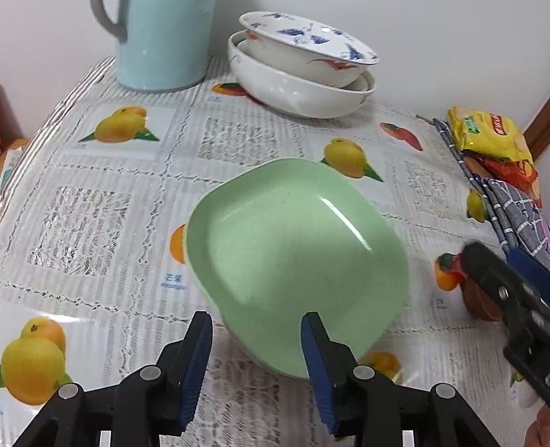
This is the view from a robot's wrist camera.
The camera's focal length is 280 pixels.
Q1. what is distance between pixel 252,385 and pixel 51,368
Use m. Round it.
A1. 0.13 metres.

Q2. From the viewpoint of this shot, is pixel 168,56 under 0.12 metres away? True or false?
A2. False.

Q3. What distance is pixel 189,212 from the camera at? Use m. Round it.
A3. 0.21 metres.

